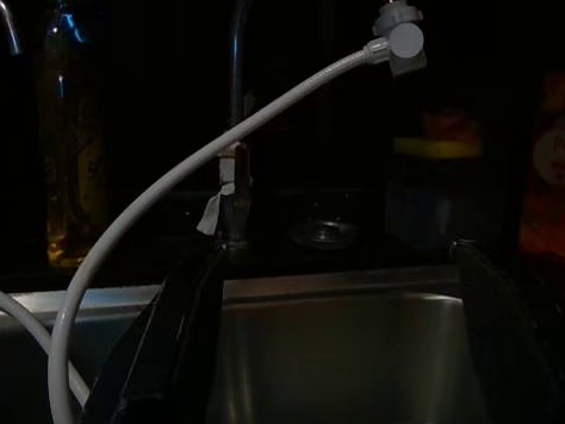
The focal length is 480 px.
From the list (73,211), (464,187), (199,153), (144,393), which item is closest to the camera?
(144,393)

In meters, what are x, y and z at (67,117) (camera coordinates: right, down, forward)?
(-0.193, -0.085, 0.436)

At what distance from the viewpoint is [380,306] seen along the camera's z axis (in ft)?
1.65

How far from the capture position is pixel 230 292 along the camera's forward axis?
1.596ft

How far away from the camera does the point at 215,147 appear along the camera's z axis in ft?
1.26

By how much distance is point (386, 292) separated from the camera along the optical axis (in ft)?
1.68

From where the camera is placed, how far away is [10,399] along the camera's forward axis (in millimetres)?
425

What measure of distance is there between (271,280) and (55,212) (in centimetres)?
21.7

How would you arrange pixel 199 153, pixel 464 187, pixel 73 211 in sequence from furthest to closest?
pixel 464 187
pixel 73 211
pixel 199 153

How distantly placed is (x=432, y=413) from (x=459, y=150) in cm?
28.2

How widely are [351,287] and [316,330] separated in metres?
0.06

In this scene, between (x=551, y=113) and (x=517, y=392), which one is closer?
(x=517, y=392)

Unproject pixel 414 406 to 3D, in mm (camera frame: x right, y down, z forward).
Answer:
(139, 206, 520)

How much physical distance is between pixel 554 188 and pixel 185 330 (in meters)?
0.52

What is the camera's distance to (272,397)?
0.51 metres

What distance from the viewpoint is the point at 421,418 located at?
520 millimetres

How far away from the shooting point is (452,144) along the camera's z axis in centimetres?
52.2

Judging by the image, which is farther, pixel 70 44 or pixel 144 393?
pixel 70 44

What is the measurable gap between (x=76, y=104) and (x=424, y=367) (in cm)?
42.6

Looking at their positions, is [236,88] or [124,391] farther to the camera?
[236,88]

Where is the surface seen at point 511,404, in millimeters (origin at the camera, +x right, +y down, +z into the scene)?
(37, 31, 78)

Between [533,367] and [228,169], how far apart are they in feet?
1.41

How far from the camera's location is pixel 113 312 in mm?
458
